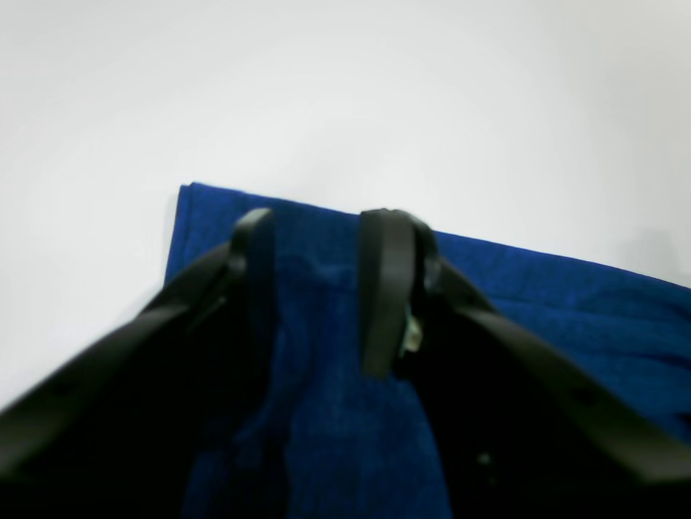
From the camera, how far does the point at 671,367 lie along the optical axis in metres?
0.219

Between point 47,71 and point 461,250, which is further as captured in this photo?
point 461,250

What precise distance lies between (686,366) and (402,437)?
0.577 ft

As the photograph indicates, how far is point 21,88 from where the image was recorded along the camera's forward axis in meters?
0.136

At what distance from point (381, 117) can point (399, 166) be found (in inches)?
1.00

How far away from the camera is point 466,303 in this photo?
3.35 inches

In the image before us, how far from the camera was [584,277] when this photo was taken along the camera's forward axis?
0.215 meters

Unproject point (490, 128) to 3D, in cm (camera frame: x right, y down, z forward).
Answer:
(7.9, -7.1, 21.8)

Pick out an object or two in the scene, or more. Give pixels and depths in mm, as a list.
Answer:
- T-shirt (547, 311): 199 mm

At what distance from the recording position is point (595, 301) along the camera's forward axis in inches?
8.46

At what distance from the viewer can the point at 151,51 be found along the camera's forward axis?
0.155 metres

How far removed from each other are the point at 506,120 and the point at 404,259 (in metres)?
0.171

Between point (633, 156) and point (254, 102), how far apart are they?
0.245 metres

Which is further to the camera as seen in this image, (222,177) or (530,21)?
(530,21)

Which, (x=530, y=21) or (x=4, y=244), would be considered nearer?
(x=4, y=244)

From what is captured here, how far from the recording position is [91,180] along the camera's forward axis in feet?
0.461

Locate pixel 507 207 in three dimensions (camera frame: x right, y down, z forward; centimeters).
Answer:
(8.7, -2.8, 21.4)

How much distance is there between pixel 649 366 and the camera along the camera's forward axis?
0.213 metres
